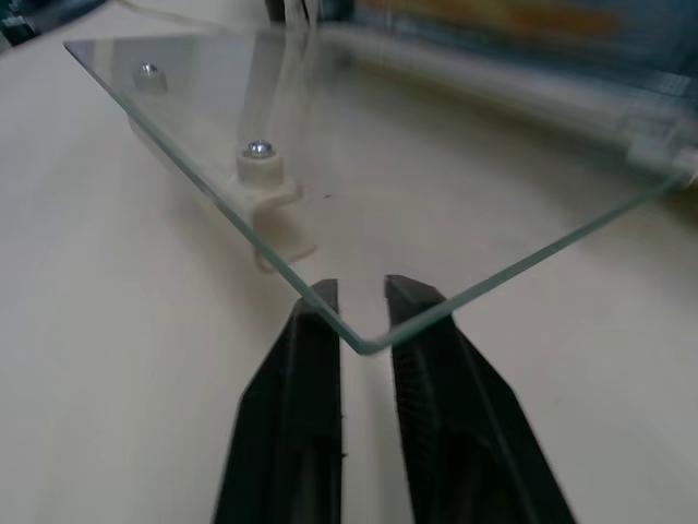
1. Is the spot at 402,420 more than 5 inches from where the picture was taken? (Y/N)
N
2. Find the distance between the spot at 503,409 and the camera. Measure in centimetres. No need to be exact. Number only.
7
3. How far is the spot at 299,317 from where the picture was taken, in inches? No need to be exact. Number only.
3
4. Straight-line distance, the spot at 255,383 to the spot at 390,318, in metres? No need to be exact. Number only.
0.03
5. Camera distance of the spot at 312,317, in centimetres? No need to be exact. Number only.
8
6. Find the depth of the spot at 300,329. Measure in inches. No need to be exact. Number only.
3
